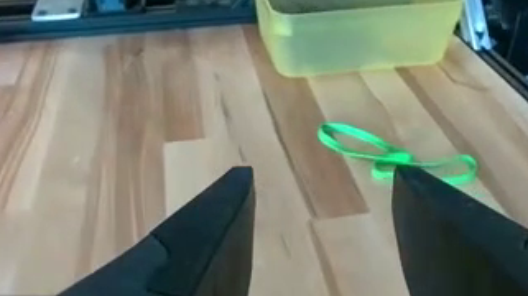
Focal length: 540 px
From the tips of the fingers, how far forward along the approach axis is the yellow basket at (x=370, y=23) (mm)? 375 mm
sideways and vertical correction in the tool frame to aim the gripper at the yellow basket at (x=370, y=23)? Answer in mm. right by 68 mm and down by 43 mm
